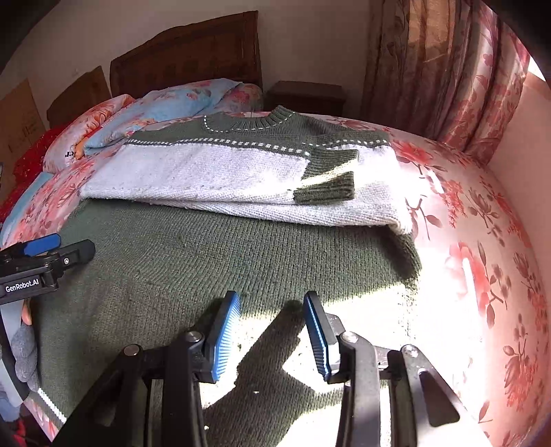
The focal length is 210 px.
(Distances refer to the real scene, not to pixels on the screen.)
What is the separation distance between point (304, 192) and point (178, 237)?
11.3cm

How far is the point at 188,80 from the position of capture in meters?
1.185

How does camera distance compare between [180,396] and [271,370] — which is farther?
[271,370]

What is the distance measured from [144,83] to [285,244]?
6.675 ft

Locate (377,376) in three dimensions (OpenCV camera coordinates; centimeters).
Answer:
(3.6, 4.6, 5.3)

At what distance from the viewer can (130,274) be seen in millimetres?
148

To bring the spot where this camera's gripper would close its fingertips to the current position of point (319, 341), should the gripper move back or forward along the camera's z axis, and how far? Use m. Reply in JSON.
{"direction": "back", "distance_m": 0.052}

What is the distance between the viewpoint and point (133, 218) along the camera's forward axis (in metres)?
0.189

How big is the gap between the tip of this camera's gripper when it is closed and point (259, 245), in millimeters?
46

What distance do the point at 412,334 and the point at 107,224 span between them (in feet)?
0.993

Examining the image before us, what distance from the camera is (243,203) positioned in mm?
178

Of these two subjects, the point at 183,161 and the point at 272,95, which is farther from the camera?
the point at 272,95

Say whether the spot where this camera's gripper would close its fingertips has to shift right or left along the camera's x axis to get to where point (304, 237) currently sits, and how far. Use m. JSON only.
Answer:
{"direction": "right", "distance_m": 0.025}

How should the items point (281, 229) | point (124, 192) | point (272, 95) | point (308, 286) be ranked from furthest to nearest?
1. point (272, 95)
2. point (124, 192)
3. point (281, 229)
4. point (308, 286)

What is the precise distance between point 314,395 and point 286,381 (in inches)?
0.77

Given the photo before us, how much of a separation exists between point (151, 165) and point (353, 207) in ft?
0.765

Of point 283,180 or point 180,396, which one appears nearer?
point 180,396

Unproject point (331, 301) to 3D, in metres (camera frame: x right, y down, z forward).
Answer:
(0.040, 0.040, 0.132)

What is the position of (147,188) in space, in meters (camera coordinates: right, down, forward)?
(-0.131, -0.055, 0.195)

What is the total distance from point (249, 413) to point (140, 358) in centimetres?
7.5

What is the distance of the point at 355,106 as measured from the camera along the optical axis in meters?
1.261

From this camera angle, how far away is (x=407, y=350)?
0.211 feet

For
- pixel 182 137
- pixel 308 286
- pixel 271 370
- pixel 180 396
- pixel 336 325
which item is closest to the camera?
pixel 180 396

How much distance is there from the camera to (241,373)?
108 mm

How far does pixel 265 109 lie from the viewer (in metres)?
1.147

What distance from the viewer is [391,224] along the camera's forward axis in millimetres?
144

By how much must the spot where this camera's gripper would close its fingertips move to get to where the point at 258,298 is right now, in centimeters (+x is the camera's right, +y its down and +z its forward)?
(-0.9, 0.2, 0.8)
